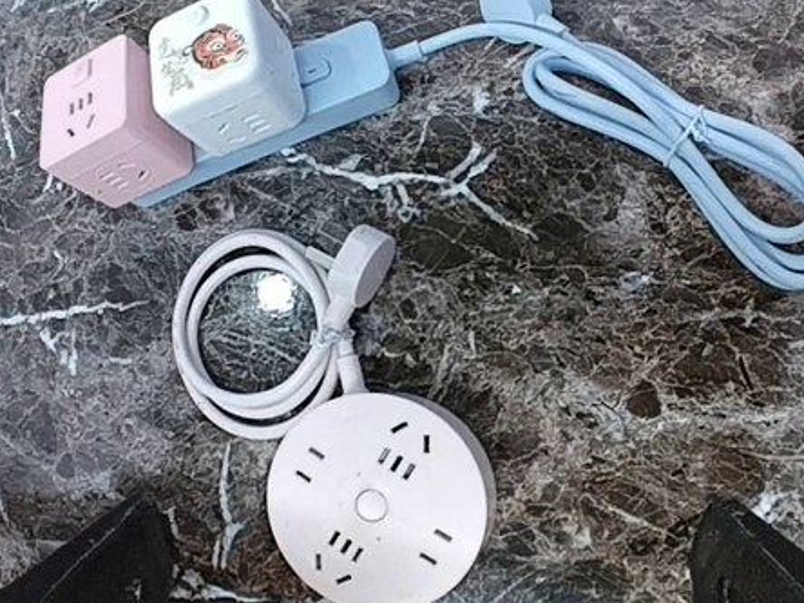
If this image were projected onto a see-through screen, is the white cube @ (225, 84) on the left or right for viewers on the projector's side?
Left.
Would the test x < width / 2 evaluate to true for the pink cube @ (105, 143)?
Yes.
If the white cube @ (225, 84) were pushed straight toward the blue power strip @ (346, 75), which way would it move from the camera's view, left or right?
Right.
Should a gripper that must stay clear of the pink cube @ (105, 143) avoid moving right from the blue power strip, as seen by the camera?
No.
